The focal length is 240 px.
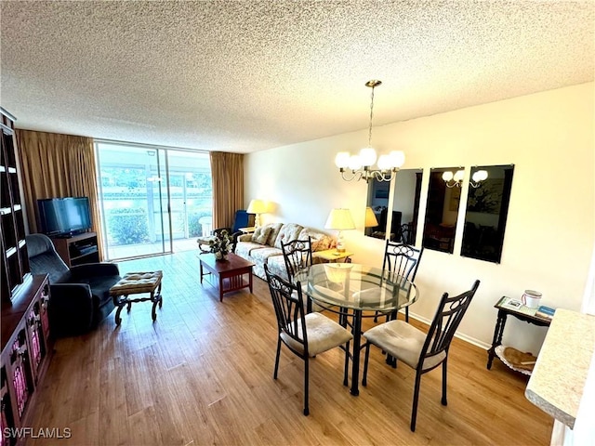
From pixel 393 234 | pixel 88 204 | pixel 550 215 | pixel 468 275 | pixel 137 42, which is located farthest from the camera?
pixel 88 204

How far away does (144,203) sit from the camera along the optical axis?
5469 mm

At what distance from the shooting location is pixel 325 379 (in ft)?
6.88

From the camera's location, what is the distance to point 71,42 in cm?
150

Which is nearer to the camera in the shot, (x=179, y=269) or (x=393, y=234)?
(x=393, y=234)

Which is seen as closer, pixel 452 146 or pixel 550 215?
pixel 550 215

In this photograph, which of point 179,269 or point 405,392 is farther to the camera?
point 179,269

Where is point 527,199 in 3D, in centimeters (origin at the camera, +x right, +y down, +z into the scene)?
(211, -22, 224)

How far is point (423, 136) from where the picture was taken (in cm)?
290

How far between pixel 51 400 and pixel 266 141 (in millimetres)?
4265

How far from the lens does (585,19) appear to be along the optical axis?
122cm

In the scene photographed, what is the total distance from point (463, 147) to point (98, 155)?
6137mm

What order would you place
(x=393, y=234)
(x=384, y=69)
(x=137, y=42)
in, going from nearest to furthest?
1. (x=137, y=42)
2. (x=384, y=69)
3. (x=393, y=234)

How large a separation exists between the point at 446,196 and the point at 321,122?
5.87ft

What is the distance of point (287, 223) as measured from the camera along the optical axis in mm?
5168

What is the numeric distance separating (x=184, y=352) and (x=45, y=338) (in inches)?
45.5

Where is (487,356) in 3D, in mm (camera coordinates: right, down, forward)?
(1898, 1332, 2434)

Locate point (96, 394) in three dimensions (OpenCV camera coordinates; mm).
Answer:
(-1549, 1320, 1876)

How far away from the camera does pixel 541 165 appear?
2148 millimetres

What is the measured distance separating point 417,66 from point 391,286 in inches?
71.5

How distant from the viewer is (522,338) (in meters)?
2.33

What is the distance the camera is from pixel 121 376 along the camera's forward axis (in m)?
2.05

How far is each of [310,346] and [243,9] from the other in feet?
6.91
